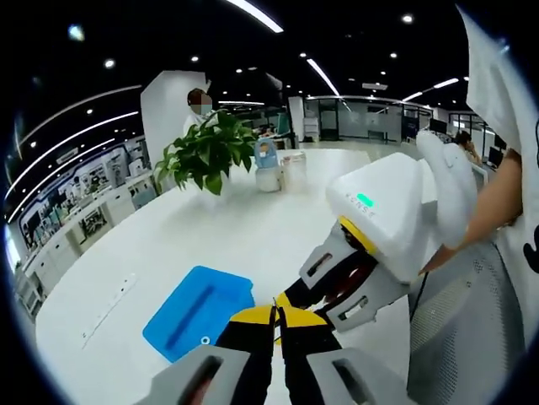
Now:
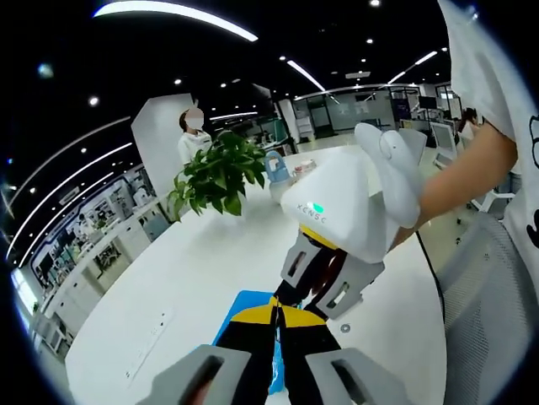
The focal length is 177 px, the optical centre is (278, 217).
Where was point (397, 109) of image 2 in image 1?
[406, 126]
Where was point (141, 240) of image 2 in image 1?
[128, 209]
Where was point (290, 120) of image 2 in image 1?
[297, 117]
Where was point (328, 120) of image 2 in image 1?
[336, 124]
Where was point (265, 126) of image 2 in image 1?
[272, 119]
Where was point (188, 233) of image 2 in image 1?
[169, 207]
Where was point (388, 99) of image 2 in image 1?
[400, 116]
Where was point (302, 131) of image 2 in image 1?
[308, 130]
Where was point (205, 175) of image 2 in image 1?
[192, 148]
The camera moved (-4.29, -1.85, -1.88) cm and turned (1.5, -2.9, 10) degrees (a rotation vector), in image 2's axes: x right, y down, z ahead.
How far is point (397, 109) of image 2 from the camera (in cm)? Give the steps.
In image 1: (406, 126)
Lens distortion: too large to triangulate
Depth ≈ 380.7 cm
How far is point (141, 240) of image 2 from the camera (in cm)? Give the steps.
In image 1: (128, 209)
Lens distortion: too large to triangulate
Depth ≈ 192.4 cm
